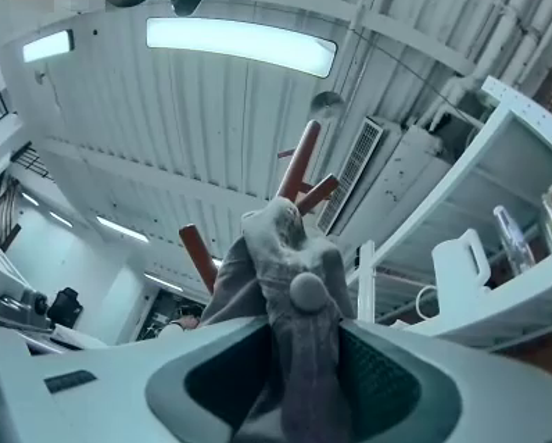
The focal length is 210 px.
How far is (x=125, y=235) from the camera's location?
461.0 cm

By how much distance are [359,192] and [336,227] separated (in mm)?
519

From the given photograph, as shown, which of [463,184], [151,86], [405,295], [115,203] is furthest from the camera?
[115,203]

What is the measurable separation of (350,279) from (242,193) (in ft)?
5.456

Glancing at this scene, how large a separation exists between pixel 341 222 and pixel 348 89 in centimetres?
120.4

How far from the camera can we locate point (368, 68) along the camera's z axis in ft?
3.773

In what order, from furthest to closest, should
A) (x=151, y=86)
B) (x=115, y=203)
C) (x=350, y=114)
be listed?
(x=115, y=203) > (x=151, y=86) > (x=350, y=114)

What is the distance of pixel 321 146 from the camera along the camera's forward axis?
1.727 meters

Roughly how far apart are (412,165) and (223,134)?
1.649 meters

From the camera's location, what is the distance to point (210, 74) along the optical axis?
146.8 cm

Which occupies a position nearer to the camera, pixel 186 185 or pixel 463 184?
pixel 463 184

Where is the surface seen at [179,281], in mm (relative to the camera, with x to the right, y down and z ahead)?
(-2596, 1585, 5335)

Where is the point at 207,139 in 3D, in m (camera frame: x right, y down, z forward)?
(-0.702, -0.817, 2.003)

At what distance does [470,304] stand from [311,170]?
1742 mm

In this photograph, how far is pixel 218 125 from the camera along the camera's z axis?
1.840 m

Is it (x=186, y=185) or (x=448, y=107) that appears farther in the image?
(x=186, y=185)

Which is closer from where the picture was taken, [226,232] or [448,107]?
[448,107]

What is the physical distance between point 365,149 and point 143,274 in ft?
21.283

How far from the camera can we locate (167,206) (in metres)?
3.153

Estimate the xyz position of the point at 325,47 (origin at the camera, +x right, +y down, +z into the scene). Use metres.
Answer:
(0.226, -0.875, 0.849)

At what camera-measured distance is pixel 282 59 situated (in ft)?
3.109

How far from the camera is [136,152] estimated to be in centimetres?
240.7

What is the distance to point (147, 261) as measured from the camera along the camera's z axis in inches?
212.22
